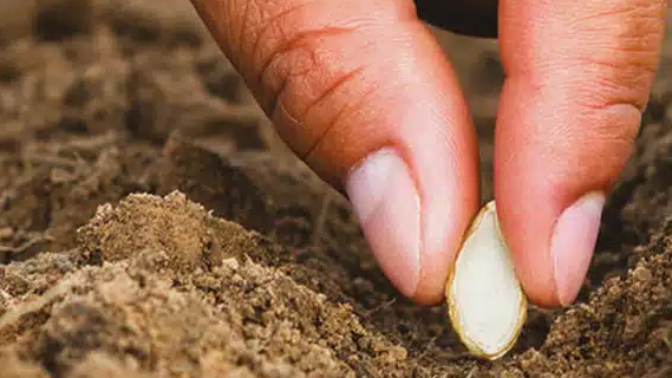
Operator: the depth at the white seed at pixel [485, 289]?
Robot: Looks like 28.4 centimeters.
Operator: Does the surface at [95, 90] or the surface at [373, 7] sit farther from the camera?
Robot: Farther: the surface at [95, 90]
Operator: Check whether the distance from the camera to the surface at [345, 145] is below 14 centimeters. Answer yes or no.
Robot: No.
Operator: What's the depth of the surface at [313, 46] in this frame?
Robot: The camera is 28.4 centimeters from the surface at [313, 46].
Operator: Work out how far the surface at [313, 46] is from the white seed at pixel [485, 289].
Robot: It's about 3.4 centimeters.
